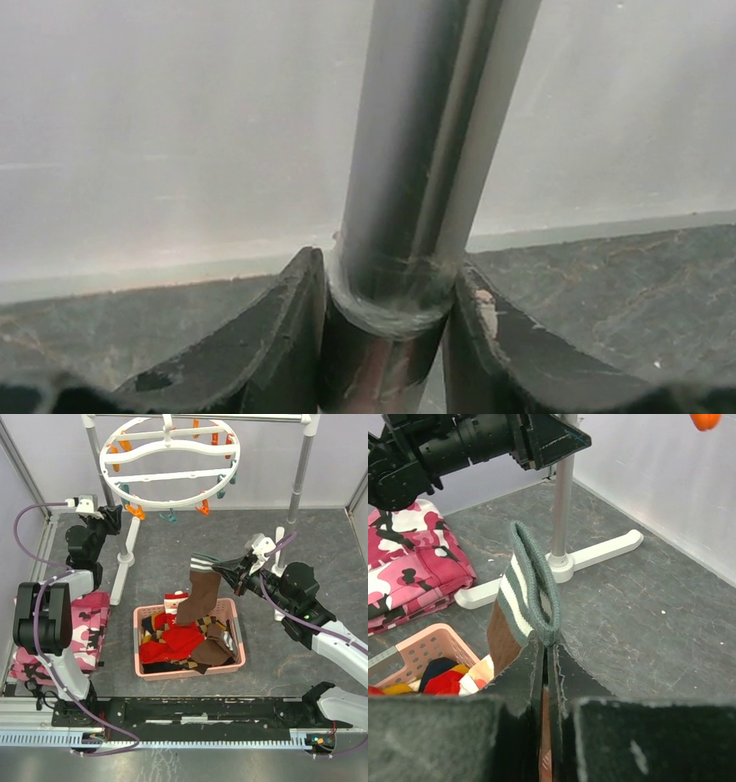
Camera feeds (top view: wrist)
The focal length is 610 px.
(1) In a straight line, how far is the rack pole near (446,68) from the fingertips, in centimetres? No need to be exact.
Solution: I'd put it at 7 cm.
